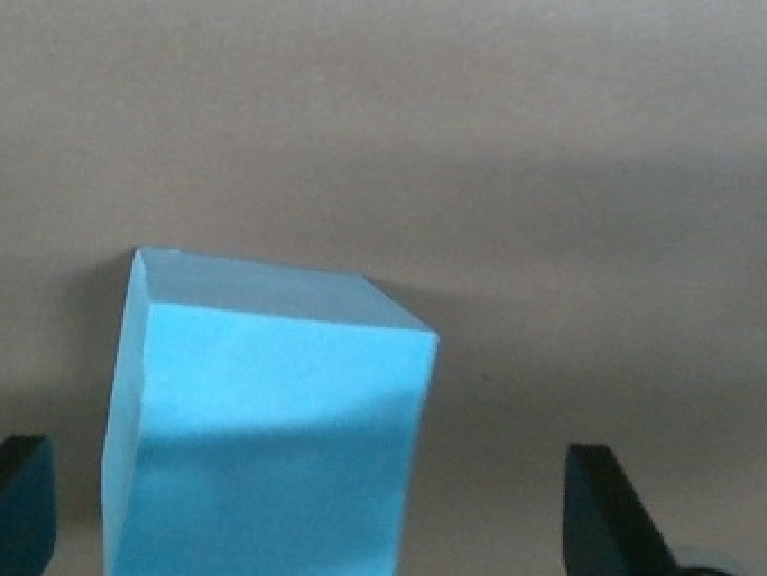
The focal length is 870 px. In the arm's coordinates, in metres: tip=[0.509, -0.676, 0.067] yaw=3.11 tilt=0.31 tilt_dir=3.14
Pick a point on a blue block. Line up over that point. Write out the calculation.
Blue block: pixel (272, 429)
Going straight down, the gripper lands at: (311, 494)
Gap right in the image ≈ -0.008 m
Gap up in the image ≈ 0.015 m
Image right, in the arm's axes = (cos(yaw), sin(yaw)) = (cos(3.11), sin(3.11)) = (-1.000, 0.032)
Image up, in the arm's axes = (-sin(yaw), cos(yaw)) = (-0.032, -1.000)
Move = gap right × image right + gap up × image up = -0.008 × (-1.000, 0.032) + 0.015 × (-0.032, -1.000) = (0.008, -0.015) m
Target = tip + move = (0.509, -0.676) + (0.008, -0.015) = (0.517, -0.691) m
Length of the move = √(0.008² + (-0.015)²) = 0.017 m
Lined up before the move (within 0.02 m)? 0.017 < 0.02, so yes
